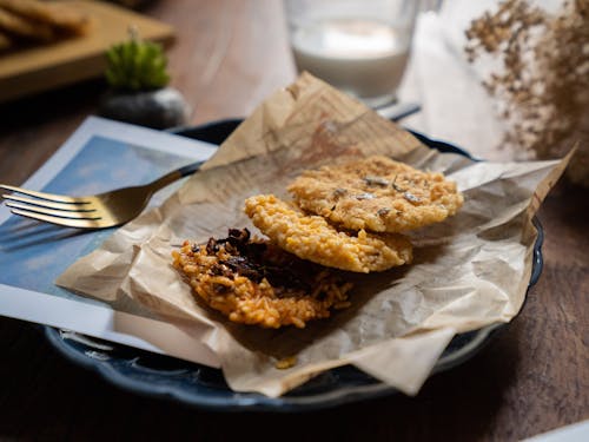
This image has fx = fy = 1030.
the blue ceramic plate at (211, 378) observed depth: 41 centimetres
the food on plate at (259, 281) depth estimate: 43 centimetres
greater camera distance (the point at (523, 87), the point at (435, 251)): the point at (523, 87)
